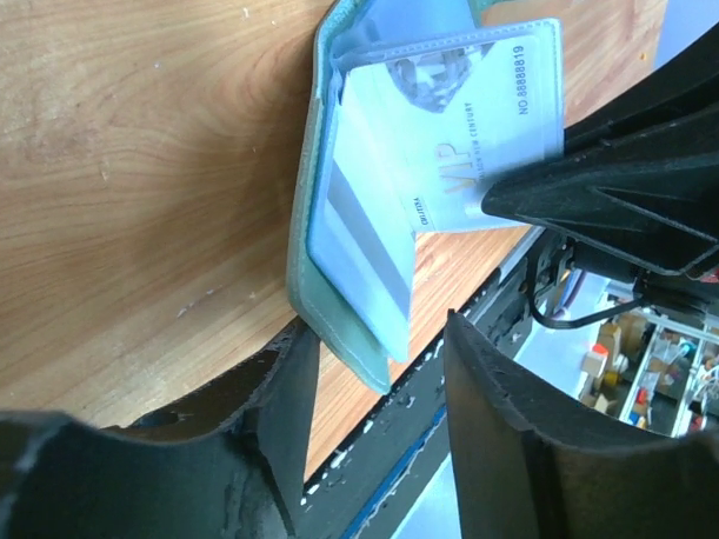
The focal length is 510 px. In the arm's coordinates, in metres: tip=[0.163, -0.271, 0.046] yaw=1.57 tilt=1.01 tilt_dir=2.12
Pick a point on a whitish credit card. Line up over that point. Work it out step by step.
Whitish credit card: at (459, 98)
Spot straight below the gripper: (364, 314)
Error right in the picture ≈ 0.037 m
Error up in the picture ≈ 0.060 m
Picture right, in the arm's axes = (cos(yaw), sin(yaw)) = (cos(1.57), sin(1.57)) = (0.001, 1.000)
Picture up, in the arm's axes = (-sin(yaw), cos(yaw)) = (-1.000, 0.001)
Move = error right × picture right + error up × picture up = 0.037 × (0.001, 1.000) + 0.060 × (-1.000, 0.001) = (-0.060, 0.037) m
Target = tip + move = (0.163, -0.271) + (-0.060, 0.037) = (0.103, -0.234) m
Distance to move = √((-0.060)² + 0.037²) = 0.070 m
Lined up before moving (within 0.02 m)? 0.070 ≥ 0.02, so no
